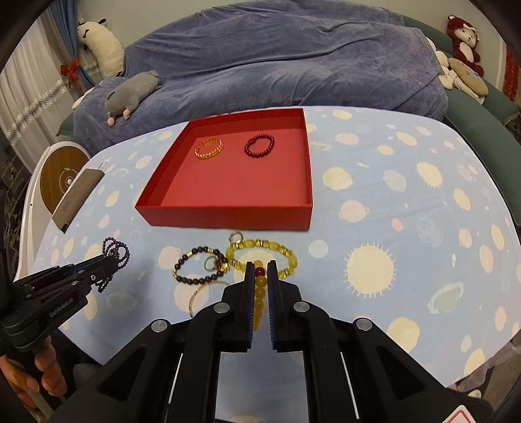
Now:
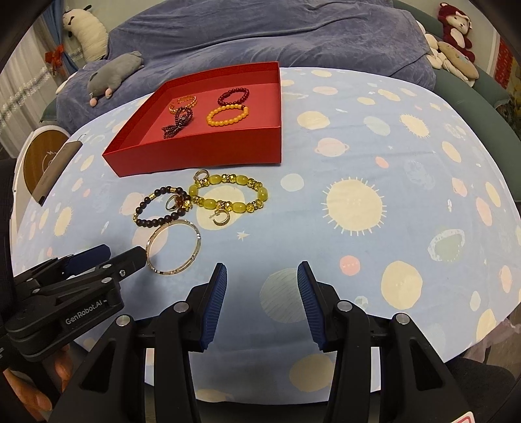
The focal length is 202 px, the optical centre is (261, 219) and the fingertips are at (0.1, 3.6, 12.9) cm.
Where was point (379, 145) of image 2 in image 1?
[395, 204]
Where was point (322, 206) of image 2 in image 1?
[343, 272]
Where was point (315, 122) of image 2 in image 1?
[339, 181]
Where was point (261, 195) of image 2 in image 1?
[292, 263]
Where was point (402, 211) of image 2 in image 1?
[410, 272]
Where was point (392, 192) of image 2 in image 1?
[403, 255]
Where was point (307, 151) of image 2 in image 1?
[332, 216]
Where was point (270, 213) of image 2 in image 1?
[298, 278]
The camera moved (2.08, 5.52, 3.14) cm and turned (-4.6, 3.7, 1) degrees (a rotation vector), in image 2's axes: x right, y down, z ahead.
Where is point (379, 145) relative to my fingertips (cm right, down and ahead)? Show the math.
Match in image 1: (395, 204)
Lens distortion: too large to triangulate
Depth by eye ≈ 22.7 cm
Right of the camera ≈ 15.9 cm
Down from the camera ≈ -9.9 cm
From the fingertips = (right, down, depth) - fingertips = (15.9, -9.9, 22.7) - (0.1, 3.6, 12.9) = (15.8, -13.5, 9.8) cm
Would the fingertips close on that exact spot? no
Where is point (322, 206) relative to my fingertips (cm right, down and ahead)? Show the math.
Match in image 1: (343, 272)
Lens distortion: too large to triangulate
Depth by eye ≈ 19.2 cm
Right of the camera ≈ 6.0 cm
Down from the camera ≈ -1.2 cm
From the fingertips = (right, down, depth) - fingertips = (6.0, -1.2, 19.2) - (0.1, 3.6, 12.9) = (5.9, -4.8, 6.3) cm
Would the fingertips close on that exact spot? no
